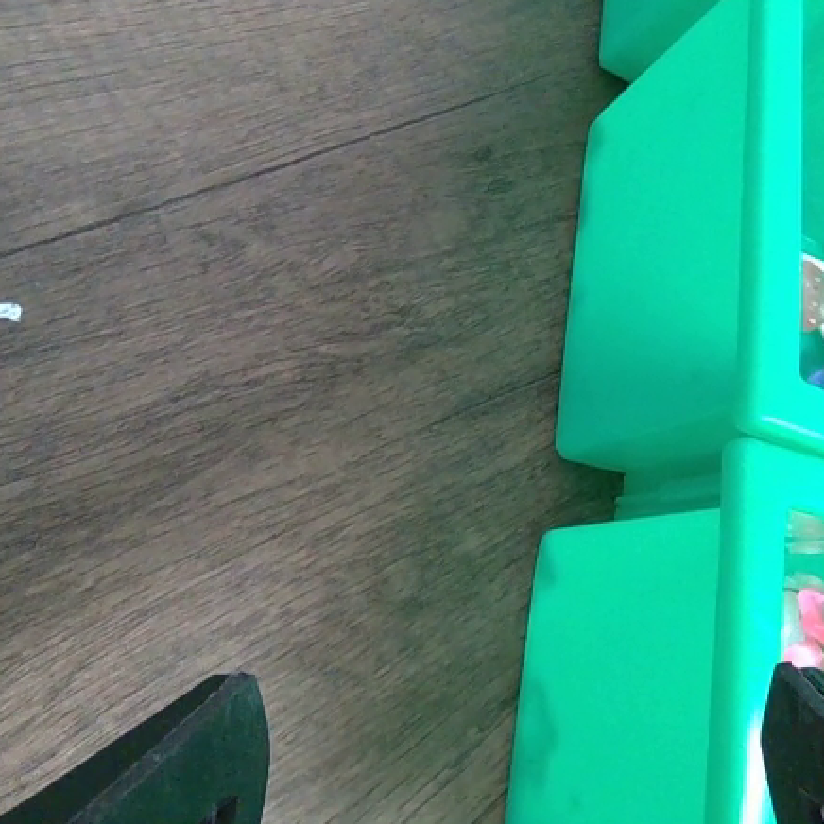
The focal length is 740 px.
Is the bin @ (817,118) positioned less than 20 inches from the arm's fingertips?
yep

